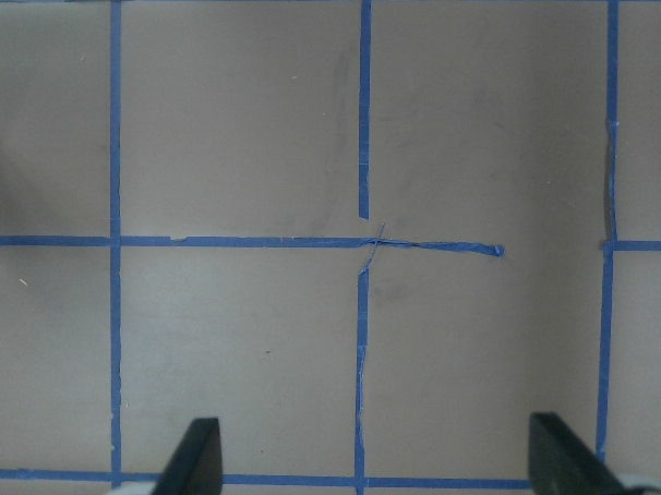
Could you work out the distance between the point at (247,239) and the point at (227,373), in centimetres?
around 13.5 centimetres
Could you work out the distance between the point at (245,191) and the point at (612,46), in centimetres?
around 37.8 centimetres
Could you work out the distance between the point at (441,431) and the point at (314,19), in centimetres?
around 42.1 centimetres
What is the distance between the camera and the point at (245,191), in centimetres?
around 49.4 centimetres
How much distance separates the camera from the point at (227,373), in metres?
around 0.504 metres
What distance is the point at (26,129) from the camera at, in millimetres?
around 496 millimetres
